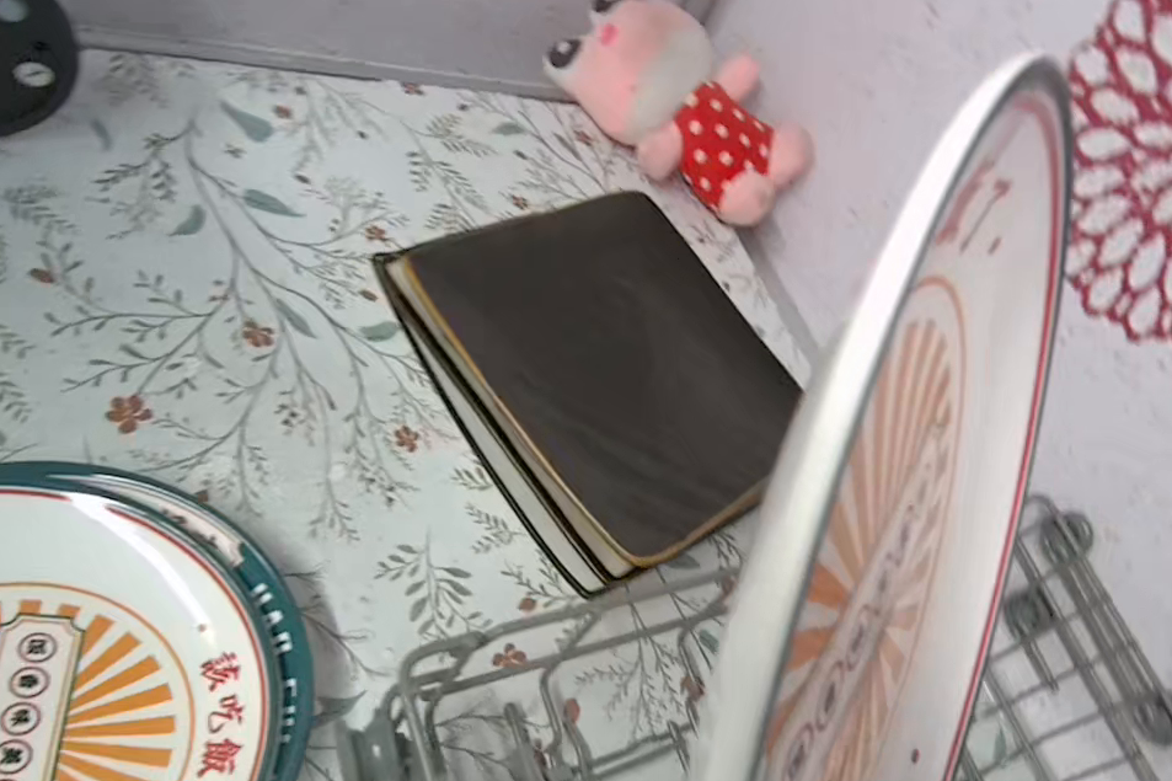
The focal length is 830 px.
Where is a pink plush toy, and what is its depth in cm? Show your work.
Location: (635, 69)
Opposite edges: (592, 21), (780, 189)
Size in the image = sqrt((780 - 592)^2 + (189 - 21)^2) = 252 px
True size ≈ 18.3 cm
Depth = focal length * true size / size in the image = 830 * 18.3 / 252 = 60.3 cm
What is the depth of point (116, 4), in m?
0.530
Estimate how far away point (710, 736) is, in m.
0.072
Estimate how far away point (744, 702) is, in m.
0.071
